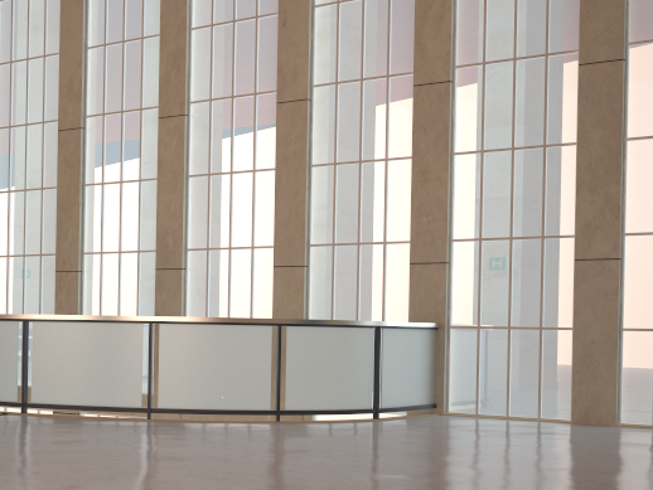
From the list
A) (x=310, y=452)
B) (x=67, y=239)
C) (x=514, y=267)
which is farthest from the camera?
(x=67, y=239)

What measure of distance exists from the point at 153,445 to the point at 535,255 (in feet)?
30.2

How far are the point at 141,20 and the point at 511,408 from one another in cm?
1275

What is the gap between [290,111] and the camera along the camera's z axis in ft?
78.7

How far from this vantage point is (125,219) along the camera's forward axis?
86.8 feet

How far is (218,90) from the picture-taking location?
82.8 ft

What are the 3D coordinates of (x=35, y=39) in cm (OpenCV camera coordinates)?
(-741, -522, 2850)

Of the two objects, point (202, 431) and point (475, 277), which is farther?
point (475, 277)

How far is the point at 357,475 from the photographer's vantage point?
1199 centimetres

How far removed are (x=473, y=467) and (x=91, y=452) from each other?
4.64 m

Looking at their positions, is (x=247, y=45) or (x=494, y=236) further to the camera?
(x=247, y=45)

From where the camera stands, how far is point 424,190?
872 inches

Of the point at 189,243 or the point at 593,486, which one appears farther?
the point at 189,243

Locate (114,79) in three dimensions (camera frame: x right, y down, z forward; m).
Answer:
(-5.12, -3.96, 26.95)

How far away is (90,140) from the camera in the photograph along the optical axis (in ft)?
89.4

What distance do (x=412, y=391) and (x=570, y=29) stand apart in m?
7.18

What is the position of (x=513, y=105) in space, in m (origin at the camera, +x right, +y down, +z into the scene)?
(3.48, -2.59, 21.44)

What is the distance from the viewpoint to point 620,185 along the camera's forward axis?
20.1m

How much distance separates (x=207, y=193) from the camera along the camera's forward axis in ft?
82.6

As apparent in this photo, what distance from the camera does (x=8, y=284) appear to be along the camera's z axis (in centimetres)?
2844

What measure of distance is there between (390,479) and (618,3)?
11.8 meters

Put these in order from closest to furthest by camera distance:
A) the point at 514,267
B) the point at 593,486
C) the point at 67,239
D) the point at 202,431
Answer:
1. the point at 593,486
2. the point at 202,431
3. the point at 514,267
4. the point at 67,239

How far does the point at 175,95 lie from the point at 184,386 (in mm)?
9235
